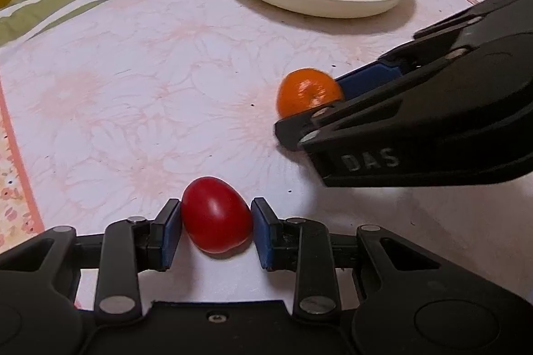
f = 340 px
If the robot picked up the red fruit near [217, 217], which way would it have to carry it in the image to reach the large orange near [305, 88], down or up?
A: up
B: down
A
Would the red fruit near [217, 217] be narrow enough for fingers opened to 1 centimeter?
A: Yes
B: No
B
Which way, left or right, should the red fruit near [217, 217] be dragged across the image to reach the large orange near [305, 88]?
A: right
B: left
A
